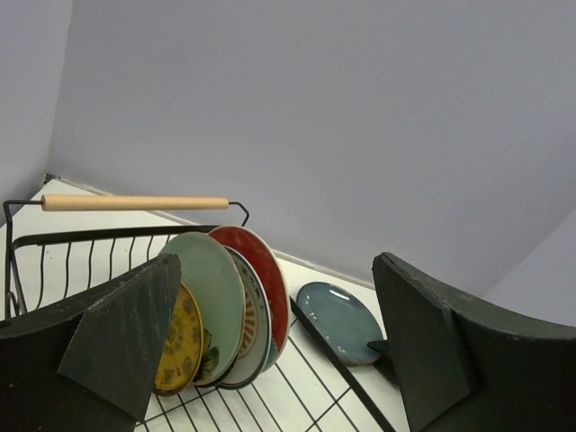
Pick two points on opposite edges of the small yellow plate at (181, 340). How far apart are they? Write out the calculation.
Real size: about 11.9 cm
Edge pixels: (171, 394), (196, 302)
Size in the image = sqrt((196 - 171)^2 + (394 - 302)^2) = 95 px
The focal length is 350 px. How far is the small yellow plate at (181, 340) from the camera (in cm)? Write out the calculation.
Distance = focal length * real size / size in the image = 350 * 11.9 / 95 = 43.8 cm
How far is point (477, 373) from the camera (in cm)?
7.1
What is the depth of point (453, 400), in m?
0.081
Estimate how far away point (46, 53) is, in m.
0.548
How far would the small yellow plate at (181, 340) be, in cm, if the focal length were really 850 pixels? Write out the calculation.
Distance = focal length * real size / size in the image = 850 * 11.9 / 95 = 106.5 cm
